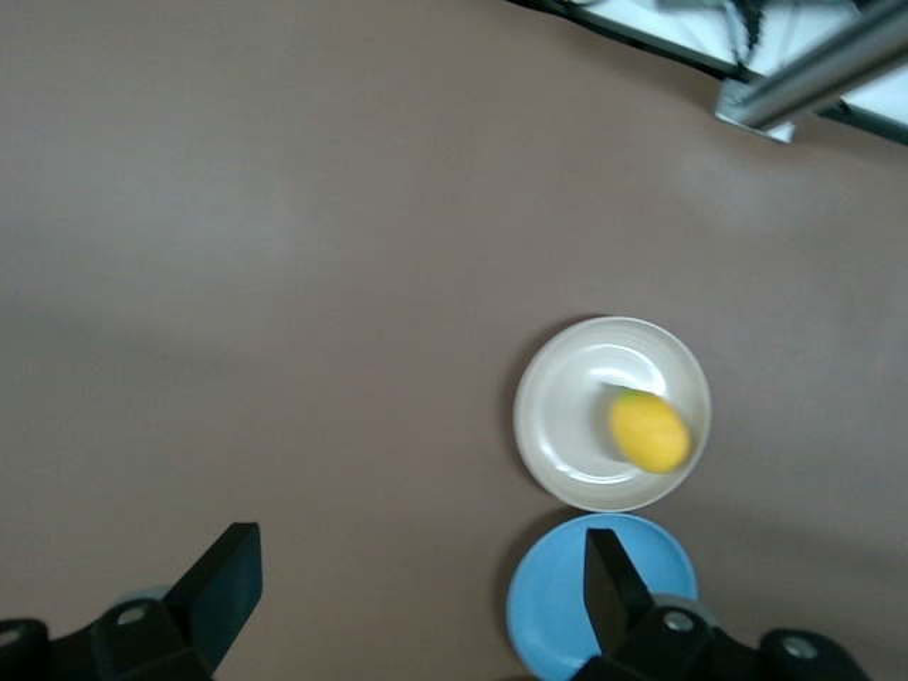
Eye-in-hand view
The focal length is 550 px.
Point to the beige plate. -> x=568, y=426
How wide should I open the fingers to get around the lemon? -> 8.4 centimetres
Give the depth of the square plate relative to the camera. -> There isn't a square plate in this view.
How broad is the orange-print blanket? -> I don't see an orange-print blanket.
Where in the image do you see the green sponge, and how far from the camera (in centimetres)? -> I can't find the green sponge in this picture.
